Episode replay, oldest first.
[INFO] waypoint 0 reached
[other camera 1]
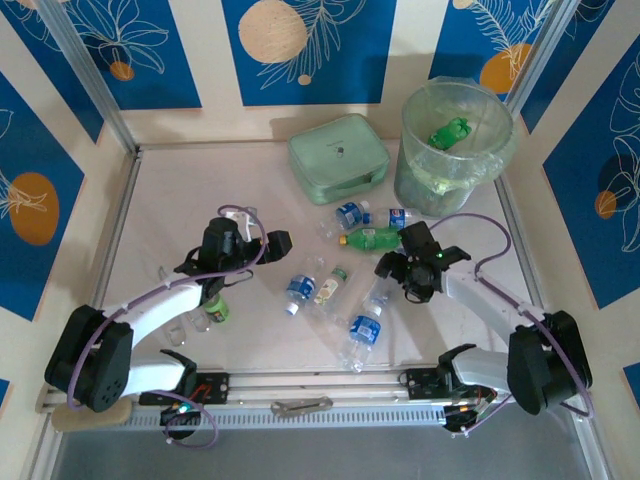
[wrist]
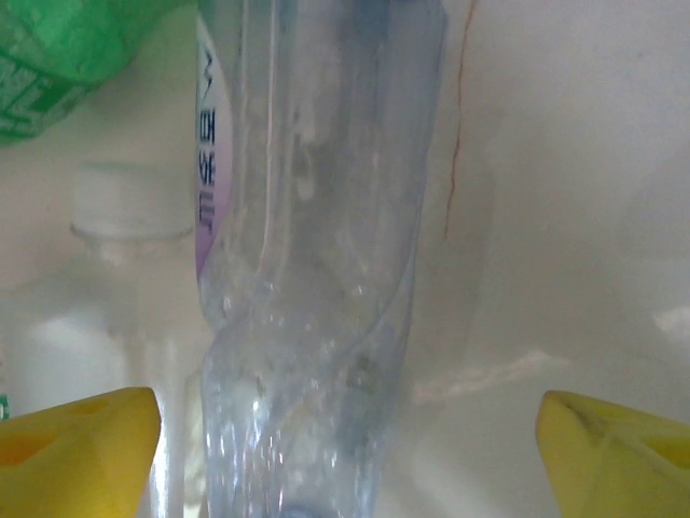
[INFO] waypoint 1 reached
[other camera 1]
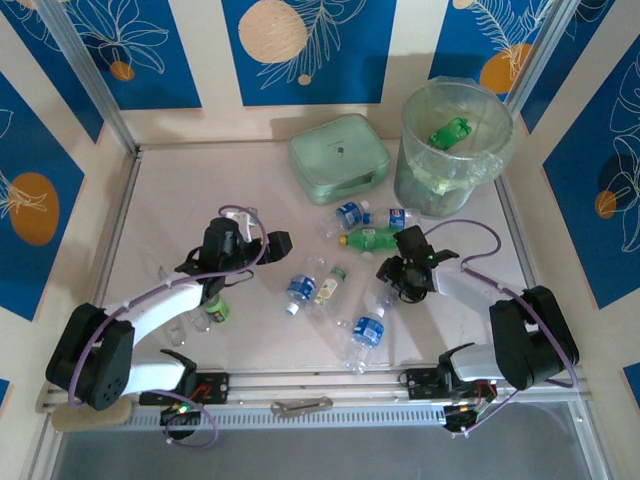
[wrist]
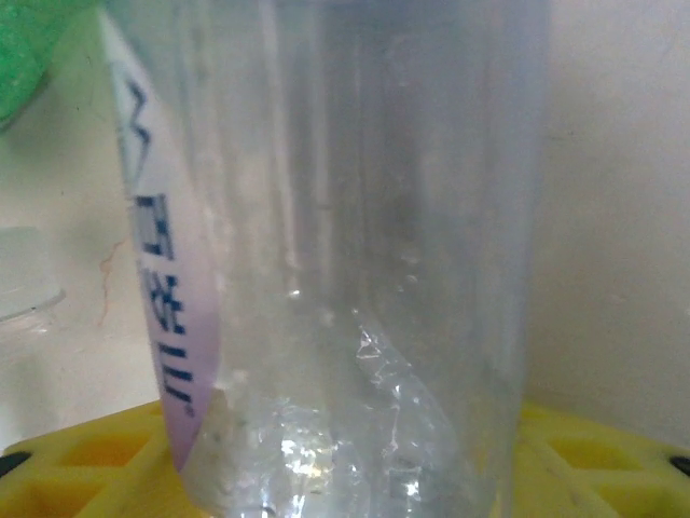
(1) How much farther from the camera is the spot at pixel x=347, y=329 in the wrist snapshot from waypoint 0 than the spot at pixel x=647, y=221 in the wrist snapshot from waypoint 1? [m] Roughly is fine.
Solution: 0.07 metres
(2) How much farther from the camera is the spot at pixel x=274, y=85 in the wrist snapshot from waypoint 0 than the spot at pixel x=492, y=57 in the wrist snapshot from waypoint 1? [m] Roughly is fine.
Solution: 0.05 metres
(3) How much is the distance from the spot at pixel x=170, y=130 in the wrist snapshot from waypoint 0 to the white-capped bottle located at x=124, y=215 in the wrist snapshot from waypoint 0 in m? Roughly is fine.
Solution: 0.04 metres
